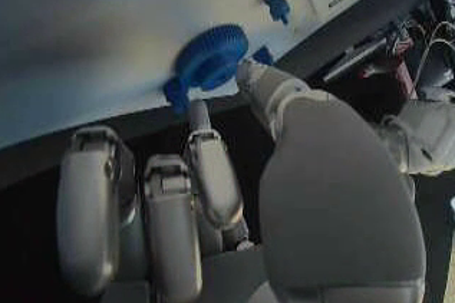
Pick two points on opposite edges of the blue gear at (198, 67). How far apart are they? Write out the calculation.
Actual size ≈ 7.8 cm
Opposite edges: (164, 92), (245, 35)
Apparent size = sqrt((245 - 164)^2 + (92 - 35)^2) = 99 px
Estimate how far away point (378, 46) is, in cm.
122.7
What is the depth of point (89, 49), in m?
0.070
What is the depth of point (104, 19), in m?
0.063
